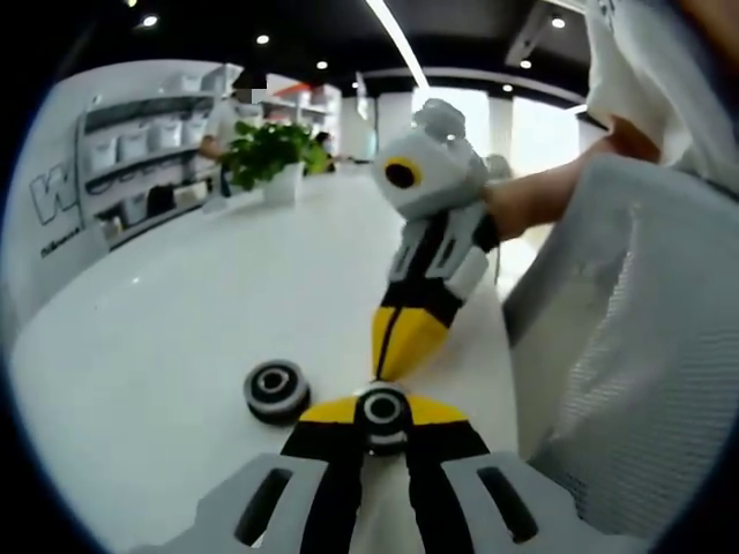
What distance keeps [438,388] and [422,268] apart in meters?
0.087

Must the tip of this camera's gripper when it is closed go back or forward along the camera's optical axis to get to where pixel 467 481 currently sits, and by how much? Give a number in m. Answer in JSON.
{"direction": "back", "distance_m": 0.070}

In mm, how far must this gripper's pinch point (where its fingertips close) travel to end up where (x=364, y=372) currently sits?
53

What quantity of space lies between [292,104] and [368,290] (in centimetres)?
364.6

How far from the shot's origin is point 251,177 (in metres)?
0.641

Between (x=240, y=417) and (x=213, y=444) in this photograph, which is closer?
(x=213, y=444)

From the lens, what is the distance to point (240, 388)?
146mm

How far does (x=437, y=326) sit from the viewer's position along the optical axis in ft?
0.461

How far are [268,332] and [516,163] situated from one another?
216.78 inches

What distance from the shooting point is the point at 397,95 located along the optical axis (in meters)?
4.202

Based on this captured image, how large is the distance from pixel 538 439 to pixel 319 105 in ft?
15.419

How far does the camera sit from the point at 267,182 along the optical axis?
0.678 metres

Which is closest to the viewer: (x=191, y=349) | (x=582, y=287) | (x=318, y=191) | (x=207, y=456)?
(x=207, y=456)

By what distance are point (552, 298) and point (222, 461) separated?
0.284m

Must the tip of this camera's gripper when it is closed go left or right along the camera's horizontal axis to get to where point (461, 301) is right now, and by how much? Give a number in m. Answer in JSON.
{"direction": "right", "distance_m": 0.049}

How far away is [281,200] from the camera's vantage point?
2.406ft

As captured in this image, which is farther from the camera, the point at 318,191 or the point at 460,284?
the point at 318,191

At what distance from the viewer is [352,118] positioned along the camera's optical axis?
436.1 centimetres

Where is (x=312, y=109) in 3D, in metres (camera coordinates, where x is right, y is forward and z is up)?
(-1.016, 3.048, 2.725)

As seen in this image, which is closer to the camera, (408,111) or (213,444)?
(213,444)

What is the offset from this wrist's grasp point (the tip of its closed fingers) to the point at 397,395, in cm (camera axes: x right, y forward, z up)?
(0.8, 1.0, -0.4)

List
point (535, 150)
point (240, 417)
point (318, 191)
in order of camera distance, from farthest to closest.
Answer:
point (535, 150)
point (318, 191)
point (240, 417)

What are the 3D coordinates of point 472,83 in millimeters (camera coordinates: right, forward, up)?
(1992, 3570, 4159)

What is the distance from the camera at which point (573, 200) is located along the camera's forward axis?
6.66 inches

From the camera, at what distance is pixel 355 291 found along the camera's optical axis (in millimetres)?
261

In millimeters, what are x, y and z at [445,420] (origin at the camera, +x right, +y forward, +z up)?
(26, 82, -53)

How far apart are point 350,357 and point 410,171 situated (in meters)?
0.141
